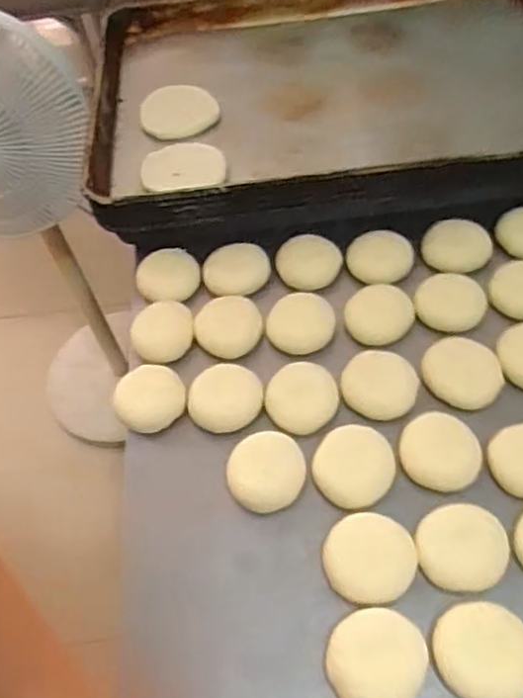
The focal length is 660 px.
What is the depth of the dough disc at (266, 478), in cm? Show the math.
Opposite edges: (266, 430), (266, 514)
True size: about 7.0 cm
Size in the image = 514 - 430 = 84 px
Distance from the camera = focal length * true size / size in the image = 660 * 7.0 / 84 = 55.0 cm
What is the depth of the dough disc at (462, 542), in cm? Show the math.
Opposite edges: (415, 546), (510, 546)
True size: about 7.1 cm
Size in the image = 510 - 415 = 95 px
Distance from the camera = focal length * true size / size in the image = 660 * 7.1 / 95 = 49.3 cm
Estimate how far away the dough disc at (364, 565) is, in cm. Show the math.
Opposite edges: (321, 559), (417, 559)
True size: about 7.3 cm
Size in the image = 417 - 321 = 96 px
Distance from the camera = focal length * true size / size in the image = 660 * 7.3 / 96 = 50.2 cm
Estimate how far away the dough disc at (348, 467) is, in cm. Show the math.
Opposite edges: (352, 423), (352, 511)
True size: about 7.3 cm
Size in the image = 511 - 423 = 88 px
Distance from the camera = focal length * true size / size in the image = 660 * 7.3 / 88 = 54.8 cm
